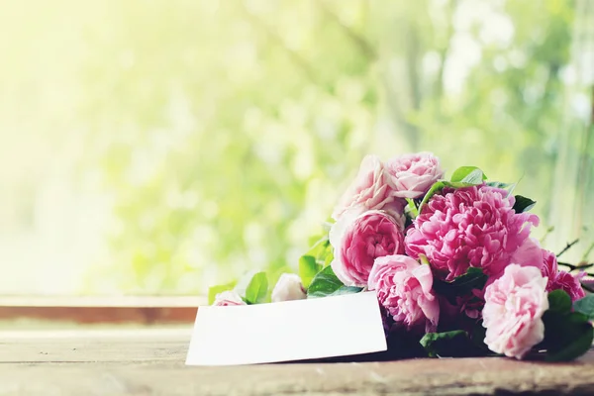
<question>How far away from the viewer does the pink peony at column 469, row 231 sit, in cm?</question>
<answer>65.2 cm</answer>
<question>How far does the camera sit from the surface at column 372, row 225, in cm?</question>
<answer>69.4 cm</answer>
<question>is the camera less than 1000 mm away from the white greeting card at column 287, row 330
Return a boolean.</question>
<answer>true</answer>
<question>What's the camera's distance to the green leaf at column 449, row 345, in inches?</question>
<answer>26.1 in</answer>
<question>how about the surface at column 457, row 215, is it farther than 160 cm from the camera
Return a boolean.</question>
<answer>false</answer>
